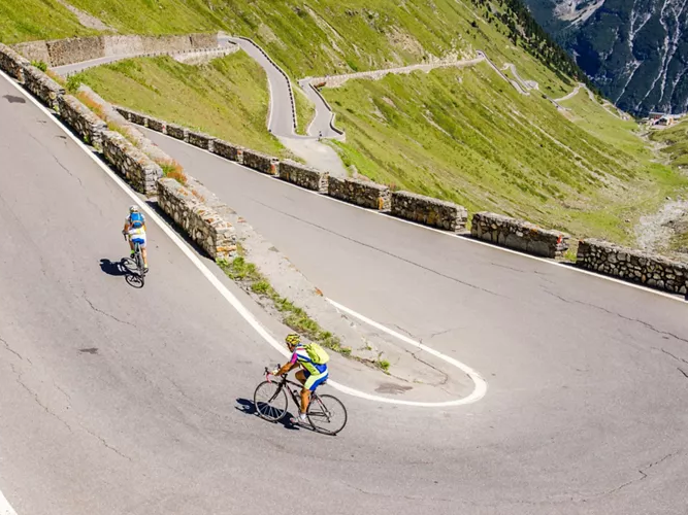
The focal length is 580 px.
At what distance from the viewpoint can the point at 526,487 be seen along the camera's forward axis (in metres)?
8.48

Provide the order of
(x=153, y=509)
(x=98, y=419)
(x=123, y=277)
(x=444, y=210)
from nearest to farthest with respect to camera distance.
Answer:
1. (x=153, y=509)
2. (x=98, y=419)
3. (x=123, y=277)
4. (x=444, y=210)

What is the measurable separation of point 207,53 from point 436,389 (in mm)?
66224

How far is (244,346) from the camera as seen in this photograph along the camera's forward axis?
11.7 meters

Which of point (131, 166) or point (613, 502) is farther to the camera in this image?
point (131, 166)

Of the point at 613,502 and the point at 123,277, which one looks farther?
the point at 123,277

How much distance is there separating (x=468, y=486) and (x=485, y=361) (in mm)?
4706

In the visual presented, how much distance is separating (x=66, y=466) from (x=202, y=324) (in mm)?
4606

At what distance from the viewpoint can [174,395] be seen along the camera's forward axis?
32.2 feet

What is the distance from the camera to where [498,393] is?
37.5 ft

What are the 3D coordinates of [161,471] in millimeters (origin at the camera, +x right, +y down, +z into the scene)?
(-2562, 3003, 8097)

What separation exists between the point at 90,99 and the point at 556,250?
73.7ft

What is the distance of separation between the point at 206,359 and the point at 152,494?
3572 millimetres

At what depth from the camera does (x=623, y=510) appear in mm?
8215

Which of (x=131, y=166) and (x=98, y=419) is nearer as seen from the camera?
(x=98, y=419)

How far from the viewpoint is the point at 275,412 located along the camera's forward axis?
9643mm

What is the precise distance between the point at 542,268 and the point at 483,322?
4833 millimetres

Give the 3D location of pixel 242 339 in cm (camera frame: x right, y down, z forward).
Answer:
(-209, 169, 1196)

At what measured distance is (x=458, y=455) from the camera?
29.9ft

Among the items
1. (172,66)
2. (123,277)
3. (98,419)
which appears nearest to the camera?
(98,419)

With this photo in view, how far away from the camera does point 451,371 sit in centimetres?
1223

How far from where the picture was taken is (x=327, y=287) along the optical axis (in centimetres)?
1629

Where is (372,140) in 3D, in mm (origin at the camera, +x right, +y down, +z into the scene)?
(3657, -14867, 73841)
